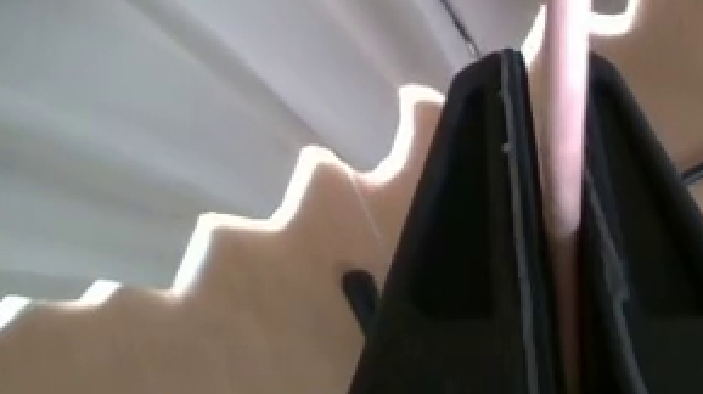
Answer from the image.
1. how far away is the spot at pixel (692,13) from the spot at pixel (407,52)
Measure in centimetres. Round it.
46
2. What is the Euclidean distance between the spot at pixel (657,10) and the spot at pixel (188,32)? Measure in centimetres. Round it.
72
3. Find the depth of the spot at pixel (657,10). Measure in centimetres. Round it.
115
